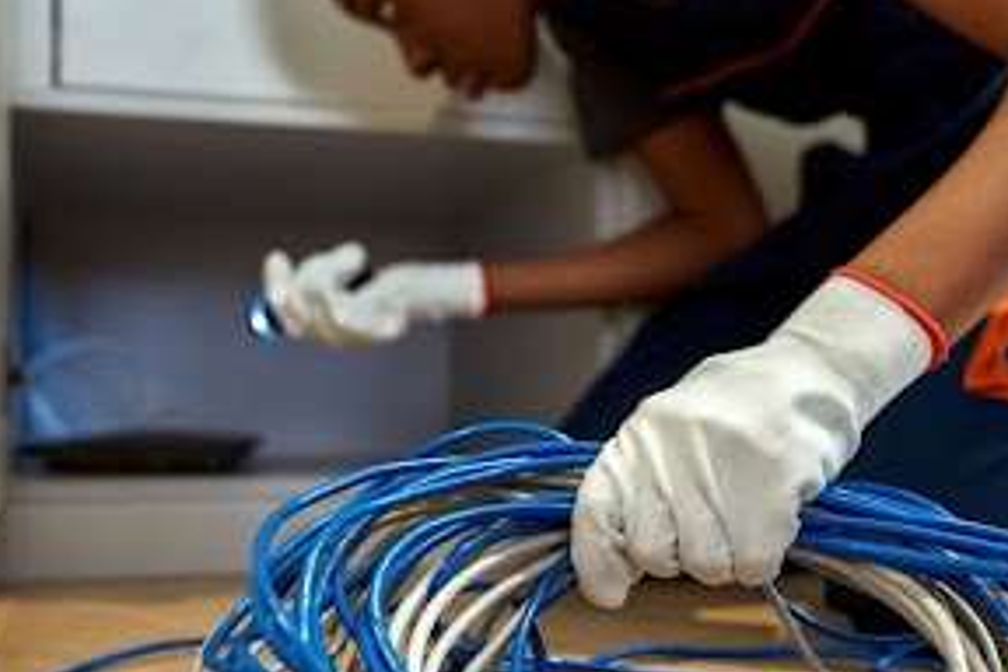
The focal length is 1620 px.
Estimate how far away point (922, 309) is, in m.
0.764
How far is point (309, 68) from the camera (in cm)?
120.7
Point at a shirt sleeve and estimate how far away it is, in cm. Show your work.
Position in the image: (607, 92)
Edges: (558, 12), (635, 141)
Apparent size = sqrt((635 - 558)^2 + (141 - 12)^2) = 150 px
Real size: about 11.5 cm
Distance = focal length * real size / apparent size = 1620 * 11.5 / 150 = 124.2 cm
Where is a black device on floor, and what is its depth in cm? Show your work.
Position in the image: (145, 453)
Edges: (26, 453), (257, 446)
Apparent size = sqrt((257 - 26)^2 + (453 - 446)^2) = 231 px
Real size: about 19.0 cm
Distance = focal length * real size / apparent size = 1620 * 19.0 / 231 = 133.2 cm
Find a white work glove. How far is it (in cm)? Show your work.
Position in the image: (747, 446)
Edges: (579, 582), (911, 306)
Apparent size = sqrt((911 - 579)^2 + (582 - 306)^2) = 432 px
Real size: about 18.4 cm
Distance = focal length * real size / apparent size = 1620 * 18.4 / 432 = 69.0 cm
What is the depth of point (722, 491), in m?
0.688
